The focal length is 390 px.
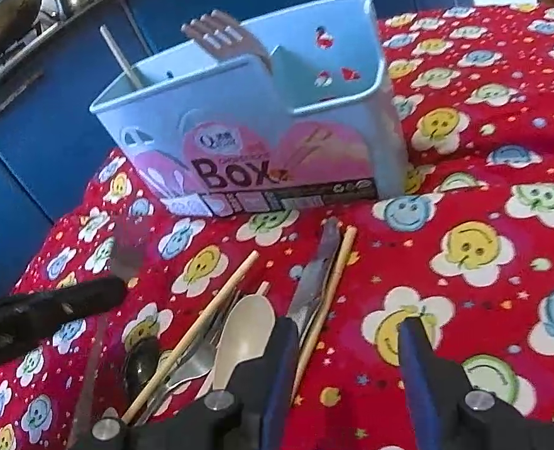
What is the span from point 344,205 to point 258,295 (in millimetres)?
74

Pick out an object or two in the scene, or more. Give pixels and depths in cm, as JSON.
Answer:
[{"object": "box", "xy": [256, 122], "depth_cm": 20.0}, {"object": "dark spoon", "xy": [140, 364], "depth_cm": 20.8}, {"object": "pale stick", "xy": [118, 56], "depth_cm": 26.1}, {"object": "knife", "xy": [316, 279], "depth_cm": 19.2}, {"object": "brownish plastic fork", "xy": [219, 37], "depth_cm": 16.0}, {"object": "beige spoon", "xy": [244, 335], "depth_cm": 18.0}]

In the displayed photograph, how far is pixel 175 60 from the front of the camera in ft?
0.84

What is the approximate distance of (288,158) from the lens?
0.706 feet

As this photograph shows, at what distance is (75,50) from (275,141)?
665 millimetres

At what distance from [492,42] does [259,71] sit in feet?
0.88

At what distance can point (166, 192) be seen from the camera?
0.912ft

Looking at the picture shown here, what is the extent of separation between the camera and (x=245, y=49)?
169mm

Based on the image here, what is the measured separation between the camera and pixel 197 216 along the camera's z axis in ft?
0.95

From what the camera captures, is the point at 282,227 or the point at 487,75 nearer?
the point at 282,227

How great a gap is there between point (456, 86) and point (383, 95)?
118 mm

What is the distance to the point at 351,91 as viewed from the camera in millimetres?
235

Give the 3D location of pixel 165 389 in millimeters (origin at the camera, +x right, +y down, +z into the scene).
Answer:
(-63, 87, 189)

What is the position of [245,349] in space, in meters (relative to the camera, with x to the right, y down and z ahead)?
(-0.016, 0.058, 0.176)

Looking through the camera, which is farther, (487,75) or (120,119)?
(487,75)

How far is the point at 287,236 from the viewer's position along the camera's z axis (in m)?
0.23

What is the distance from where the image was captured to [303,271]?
206 millimetres

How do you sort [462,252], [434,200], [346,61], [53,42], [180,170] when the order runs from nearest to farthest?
[462,252], [434,200], [346,61], [180,170], [53,42]
